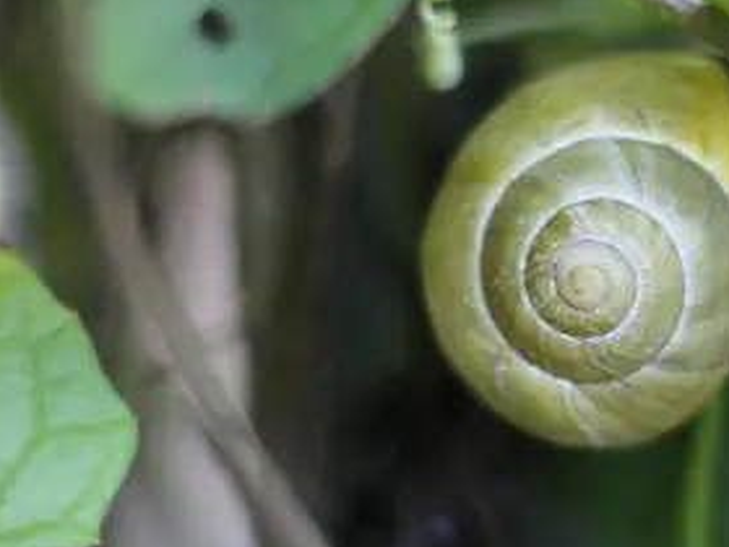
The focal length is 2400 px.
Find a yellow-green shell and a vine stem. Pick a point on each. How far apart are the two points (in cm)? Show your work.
Yellow-green shell: pixel (600, 251), depth ≈ 12.9 cm
Vine stem: pixel (191, 347), depth ≈ 13.0 cm
Difference in the image plane ≈ 2.3 cm
Depth difference = 13.0 - 12.9 = 0.1 cm
Total distance = √(difference in the image plane² + depth difference²) = √(2.3² + 0.1²) = 2.3 cm
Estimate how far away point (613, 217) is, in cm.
13.0
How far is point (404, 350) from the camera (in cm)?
17.0
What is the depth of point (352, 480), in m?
0.169
